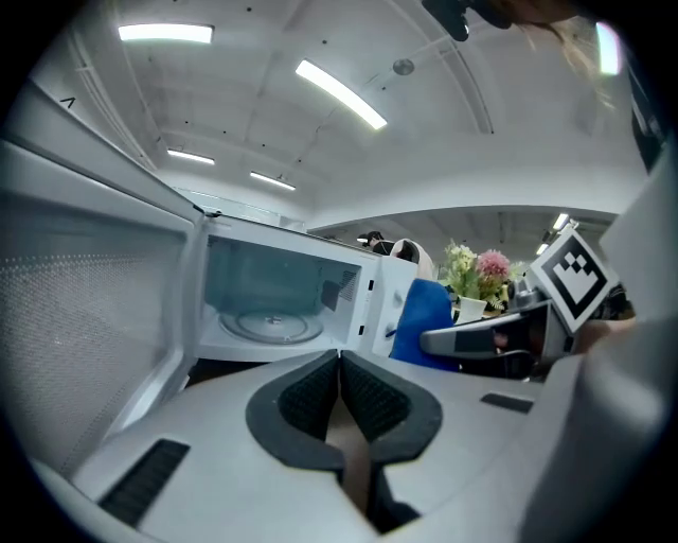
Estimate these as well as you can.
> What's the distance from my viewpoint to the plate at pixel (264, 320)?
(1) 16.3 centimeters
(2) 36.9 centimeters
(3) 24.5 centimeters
2
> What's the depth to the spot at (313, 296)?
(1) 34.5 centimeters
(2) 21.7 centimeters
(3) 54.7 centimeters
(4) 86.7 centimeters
3
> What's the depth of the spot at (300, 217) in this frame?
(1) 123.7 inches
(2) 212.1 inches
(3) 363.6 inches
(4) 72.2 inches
2
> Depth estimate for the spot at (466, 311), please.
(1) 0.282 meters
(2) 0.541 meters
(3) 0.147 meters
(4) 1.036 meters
1
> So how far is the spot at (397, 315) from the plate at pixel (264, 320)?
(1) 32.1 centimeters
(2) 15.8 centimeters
1
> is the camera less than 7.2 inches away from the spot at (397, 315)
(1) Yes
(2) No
2
